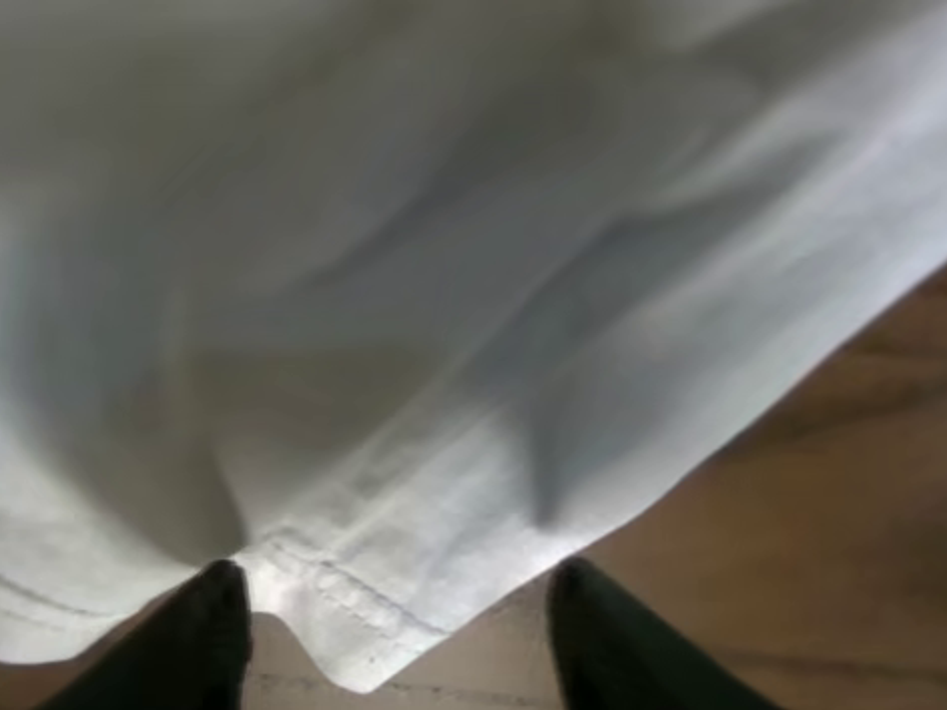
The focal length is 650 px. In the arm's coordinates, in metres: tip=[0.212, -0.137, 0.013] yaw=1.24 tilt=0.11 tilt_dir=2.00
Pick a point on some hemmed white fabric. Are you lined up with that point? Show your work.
Hemmed white fabric: pixel (311, 287)
Spot straight below the gripper: (385, 515)
Error right in the picture ≈ -0.011 m
Error up in the picture ≈ 0.039 m
Picture right, in the arm's axes = (cos(yaw), sin(yaw)) = (cos(1.24), sin(1.24)) = (0.325, 0.946)
Picture up, in the arm's axes = (-sin(yaw), cos(yaw)) = (-0.946, 0.325)
Move = error right · picture right + error up · picture up = -0.011 · (0.325, 0.946) + 0.039 · (-0.946, 0.325) = (-0.040, 0.002) m
New position = tip + move = (0.212, -0.137) + (-0.040, 0.002) = (0.172, -0.135) m
Length of the move = √((-0.040)² + 0.002²) = 0.040 m
Lined up (within 0.02 m)? 0.040 ≥ 0.02, so no
